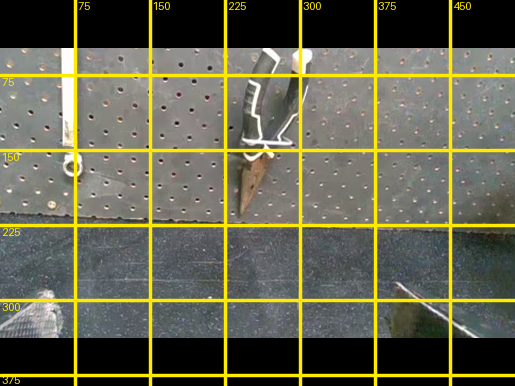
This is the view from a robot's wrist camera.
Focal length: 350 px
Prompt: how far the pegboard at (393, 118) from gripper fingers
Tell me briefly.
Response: That's about 32.4cm.

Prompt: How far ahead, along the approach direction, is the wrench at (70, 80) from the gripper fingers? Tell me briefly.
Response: About 22.5cm.

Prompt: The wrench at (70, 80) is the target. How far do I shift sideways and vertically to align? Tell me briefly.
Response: Move 13.9cm to the left and 2.0cm up to align with the wrench at (70, 80).

